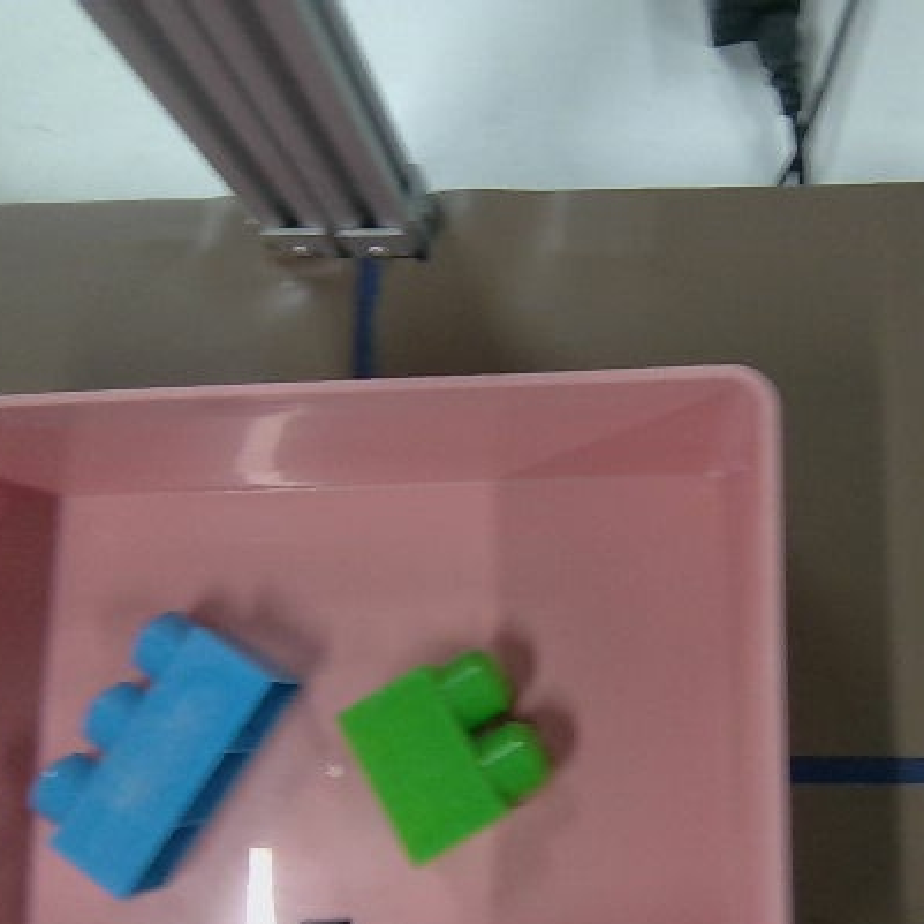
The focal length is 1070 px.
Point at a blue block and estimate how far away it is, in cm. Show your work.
Pixel: (180, 736)
Endpoints: (76, 866), (229, 643)
Apparent size = √((229 − 76)² + (866 − 643)²) = 270 px
Physical size ≈ 9.7 cm
Depth = focal length × physical size ÷ apparent size = 1070 × 9.7 ÷ 270 = 38.4 cm
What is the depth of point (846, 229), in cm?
43.9
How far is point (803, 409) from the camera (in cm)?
43.1
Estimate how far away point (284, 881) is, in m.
0.418
